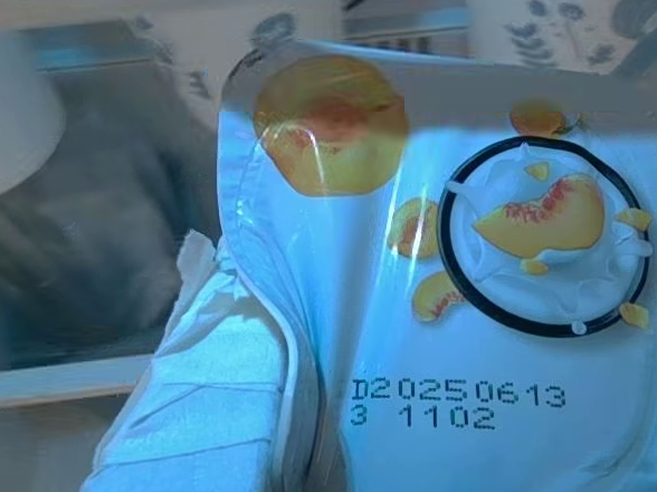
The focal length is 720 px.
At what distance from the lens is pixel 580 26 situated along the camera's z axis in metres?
0.18

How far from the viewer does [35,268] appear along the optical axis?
303 mm

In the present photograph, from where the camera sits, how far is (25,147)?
0.778 ft

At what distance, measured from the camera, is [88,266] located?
29.8 cm

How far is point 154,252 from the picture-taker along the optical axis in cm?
29.4

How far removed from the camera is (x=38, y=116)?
9.31 inches

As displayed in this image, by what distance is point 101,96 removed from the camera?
265mm

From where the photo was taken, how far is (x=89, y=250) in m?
0.30

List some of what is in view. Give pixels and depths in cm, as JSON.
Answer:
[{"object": "cup", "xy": [569, 25], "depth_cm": 17.8}]
